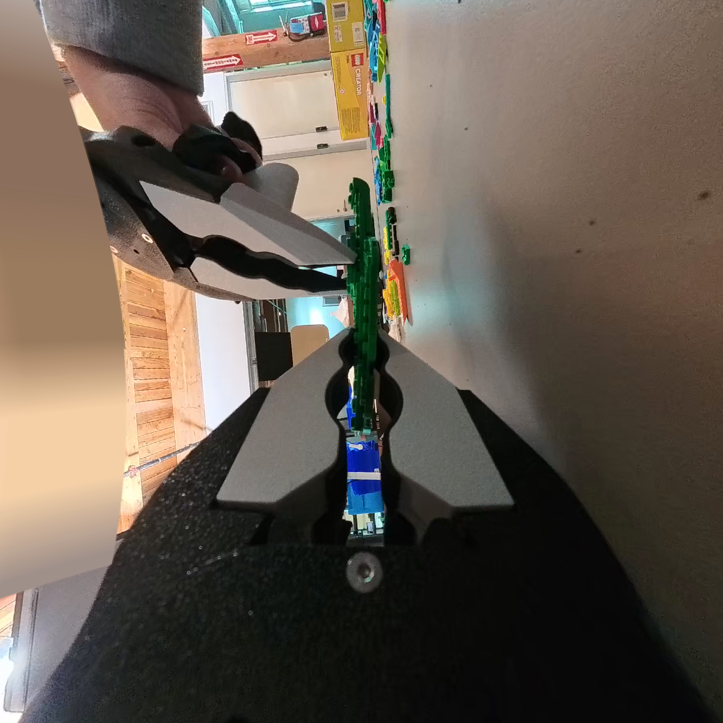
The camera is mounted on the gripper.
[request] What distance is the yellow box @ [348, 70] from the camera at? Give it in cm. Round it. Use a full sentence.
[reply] The range from the camera to the yellow box @ [348, 70] is 52 cm.
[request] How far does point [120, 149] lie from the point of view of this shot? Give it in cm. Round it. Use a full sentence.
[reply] From where the picture was taken, point [120, 149] is about 13 cm away.
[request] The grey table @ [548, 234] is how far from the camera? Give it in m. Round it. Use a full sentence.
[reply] Seen from the camera, the grey table @ [548, 234] lies at a depth of 0.07 m.
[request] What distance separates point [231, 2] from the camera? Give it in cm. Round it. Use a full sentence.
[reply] Looking through the camera, point [231, 2] is about 414 cm away.
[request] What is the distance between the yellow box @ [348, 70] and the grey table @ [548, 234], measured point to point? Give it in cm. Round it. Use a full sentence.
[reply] Going straight from the yellow box @ [348, 70] to the grey table @ [548, 234] covers 65 cm.
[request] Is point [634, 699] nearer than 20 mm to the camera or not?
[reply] no
